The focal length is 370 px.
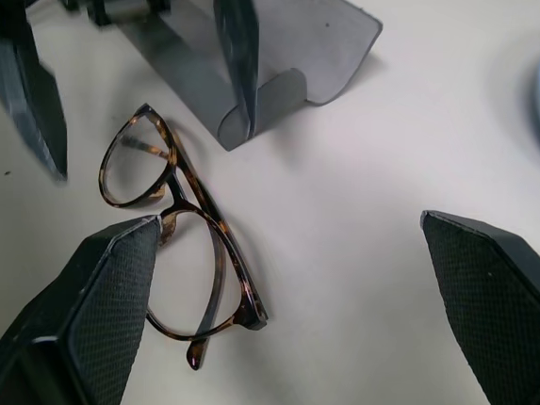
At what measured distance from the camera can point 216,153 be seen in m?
0.20

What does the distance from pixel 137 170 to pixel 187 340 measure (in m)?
0.09

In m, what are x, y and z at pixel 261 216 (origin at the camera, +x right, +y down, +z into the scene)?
(-0.004, 0.006, 0.180)

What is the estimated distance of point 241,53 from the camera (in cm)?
14.5

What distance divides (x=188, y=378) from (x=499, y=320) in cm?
10.9

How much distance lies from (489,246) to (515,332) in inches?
0.64

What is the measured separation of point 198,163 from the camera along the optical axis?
19.7cm

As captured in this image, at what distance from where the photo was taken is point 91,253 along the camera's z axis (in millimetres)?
70

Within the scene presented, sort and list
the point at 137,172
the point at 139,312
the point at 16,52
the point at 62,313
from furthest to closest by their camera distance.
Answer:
the point at 137,172 → the point at 16,52 → the point at 139,312 → the point at 62,313

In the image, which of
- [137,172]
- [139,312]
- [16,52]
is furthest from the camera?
[137,172]

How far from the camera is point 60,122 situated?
15.3 centimetres

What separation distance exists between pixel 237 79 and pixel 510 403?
13.2 centimetres

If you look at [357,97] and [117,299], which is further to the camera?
[357,97]

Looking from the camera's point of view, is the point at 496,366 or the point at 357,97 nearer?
the point at 496,366

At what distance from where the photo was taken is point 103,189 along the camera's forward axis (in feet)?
0.59

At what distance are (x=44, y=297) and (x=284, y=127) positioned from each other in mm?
169

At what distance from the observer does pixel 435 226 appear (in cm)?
9.6

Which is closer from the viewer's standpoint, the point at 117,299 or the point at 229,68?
the point at 117,299

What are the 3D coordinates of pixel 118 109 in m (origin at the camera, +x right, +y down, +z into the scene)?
(-0.089, -0.055, 0.216)

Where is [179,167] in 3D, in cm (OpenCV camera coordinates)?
(-4.7, -1.8, 19.2)

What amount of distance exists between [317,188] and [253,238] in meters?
0.04

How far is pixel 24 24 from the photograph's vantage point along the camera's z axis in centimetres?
13.8

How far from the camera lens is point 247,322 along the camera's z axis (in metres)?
0.15
